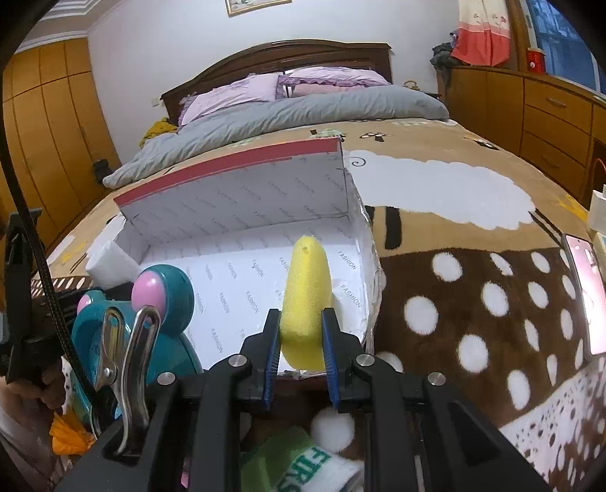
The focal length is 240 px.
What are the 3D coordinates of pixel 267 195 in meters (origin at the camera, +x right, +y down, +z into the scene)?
(-0.034, -0.048, 0.220)

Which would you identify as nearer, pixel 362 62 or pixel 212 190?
pixel 212 190

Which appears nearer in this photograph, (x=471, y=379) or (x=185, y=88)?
(x=471, y=379)

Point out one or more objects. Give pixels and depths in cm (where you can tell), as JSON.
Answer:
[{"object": "yellow sponge", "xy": [307, 297], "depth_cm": 12.0}, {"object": "phone", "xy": [583, 289]}]

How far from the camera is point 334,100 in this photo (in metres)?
0.780

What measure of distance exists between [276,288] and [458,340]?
0.147 metres

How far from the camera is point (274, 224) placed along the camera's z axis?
250 millimetres

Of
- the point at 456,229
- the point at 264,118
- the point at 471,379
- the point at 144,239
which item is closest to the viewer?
the point at 471,379

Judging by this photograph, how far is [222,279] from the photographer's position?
21.0cm

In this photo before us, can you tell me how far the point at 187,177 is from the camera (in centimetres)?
20.8

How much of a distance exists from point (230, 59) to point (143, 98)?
1015mm

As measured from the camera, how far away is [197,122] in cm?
121.6

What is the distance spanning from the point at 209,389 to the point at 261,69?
2.228m

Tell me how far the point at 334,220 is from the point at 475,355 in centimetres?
17.9

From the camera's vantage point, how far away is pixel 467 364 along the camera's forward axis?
0.368ft

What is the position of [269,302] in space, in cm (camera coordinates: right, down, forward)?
(-2.7, 4.5, 18.2)

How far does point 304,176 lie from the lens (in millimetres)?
200

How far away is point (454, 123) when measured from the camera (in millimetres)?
676
